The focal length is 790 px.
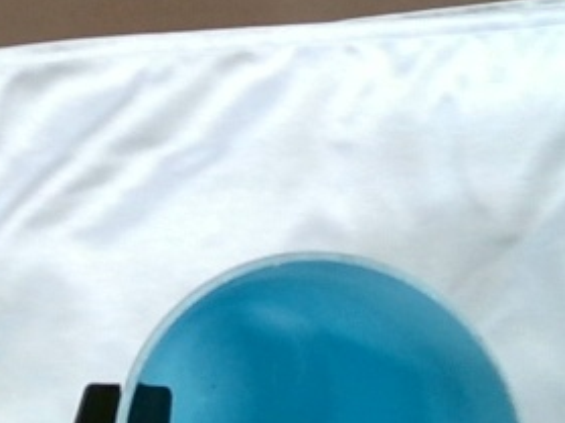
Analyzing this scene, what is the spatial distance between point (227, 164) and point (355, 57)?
0.085 metres

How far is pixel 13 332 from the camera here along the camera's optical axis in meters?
0.374

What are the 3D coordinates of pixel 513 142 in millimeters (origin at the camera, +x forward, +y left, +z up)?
(424, -118, 36)

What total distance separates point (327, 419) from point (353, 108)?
0.222m

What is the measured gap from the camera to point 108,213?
1.245 ft

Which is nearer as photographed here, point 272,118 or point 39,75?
point 39,75

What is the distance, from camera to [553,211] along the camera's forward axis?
431 millimetres

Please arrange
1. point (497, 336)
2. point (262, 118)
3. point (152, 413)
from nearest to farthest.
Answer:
point (152, 413) < point (262, 118) < point (497, 336)

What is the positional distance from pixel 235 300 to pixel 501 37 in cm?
27.0

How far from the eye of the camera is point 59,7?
14.52 inches

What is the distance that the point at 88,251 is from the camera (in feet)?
1.242

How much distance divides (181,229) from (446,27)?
0.171 m

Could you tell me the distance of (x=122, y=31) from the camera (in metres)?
0.376

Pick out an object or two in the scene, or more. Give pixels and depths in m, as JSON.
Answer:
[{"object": "cloth", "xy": [331, 148], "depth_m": 0.402}, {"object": "cup", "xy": [351, 409], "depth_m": 0.204}]

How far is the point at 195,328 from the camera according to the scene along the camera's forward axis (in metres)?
0.207

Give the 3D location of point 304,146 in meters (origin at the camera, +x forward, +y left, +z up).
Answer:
(0.399, -0.010, 0.033)

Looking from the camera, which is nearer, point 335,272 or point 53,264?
point 335,272

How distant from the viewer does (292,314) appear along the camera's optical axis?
0.208 metres
